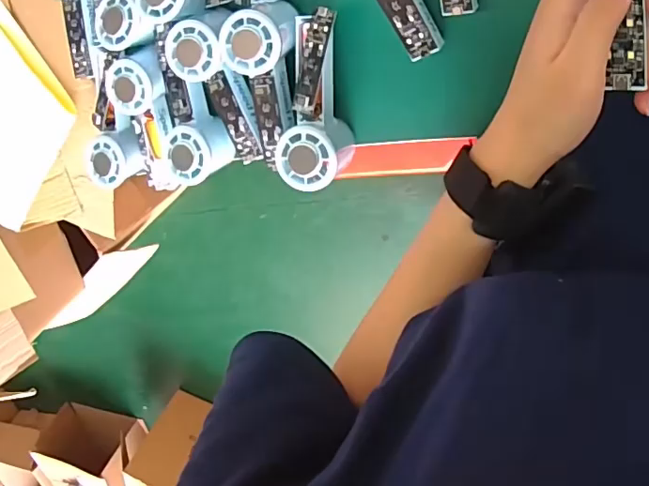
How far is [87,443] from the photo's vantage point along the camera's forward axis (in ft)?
7.42

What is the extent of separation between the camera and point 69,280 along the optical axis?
1257 mm

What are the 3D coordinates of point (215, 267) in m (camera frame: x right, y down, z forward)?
(-0.316, 0.064, 1.636)

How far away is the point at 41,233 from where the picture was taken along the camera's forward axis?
119.4cm

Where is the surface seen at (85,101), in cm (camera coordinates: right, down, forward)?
(-29.0, -16.8, 62.4)

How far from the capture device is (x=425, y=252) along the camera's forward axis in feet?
1.04

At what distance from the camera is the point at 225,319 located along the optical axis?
166.4cm

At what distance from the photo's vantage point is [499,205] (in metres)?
0.29

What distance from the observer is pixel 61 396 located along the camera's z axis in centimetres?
228.4

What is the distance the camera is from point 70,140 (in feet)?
2.20

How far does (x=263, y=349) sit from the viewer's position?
32.0 centimetres

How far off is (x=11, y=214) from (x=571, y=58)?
768 mm

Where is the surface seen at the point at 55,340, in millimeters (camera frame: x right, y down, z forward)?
(-1062, 333, 2026)
